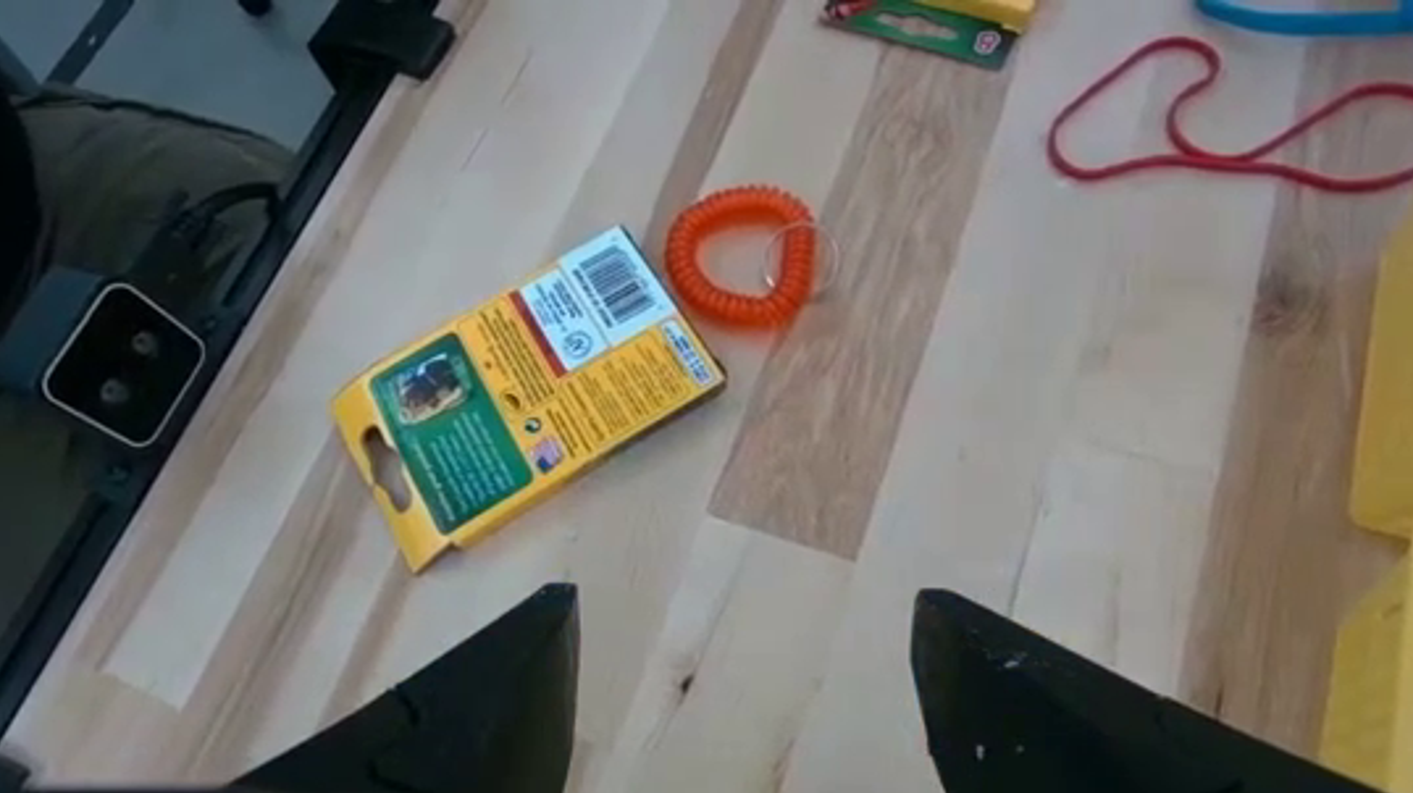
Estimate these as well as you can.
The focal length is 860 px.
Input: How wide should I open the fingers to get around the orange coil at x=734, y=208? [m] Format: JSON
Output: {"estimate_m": 0.049}
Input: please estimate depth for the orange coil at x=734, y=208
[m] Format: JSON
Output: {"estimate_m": 0.289}
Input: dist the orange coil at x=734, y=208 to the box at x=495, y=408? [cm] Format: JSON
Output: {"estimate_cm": 10.5}
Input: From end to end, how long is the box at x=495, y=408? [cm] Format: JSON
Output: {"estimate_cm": 11.2}
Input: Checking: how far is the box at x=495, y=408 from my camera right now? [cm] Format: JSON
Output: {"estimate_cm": 26.8}
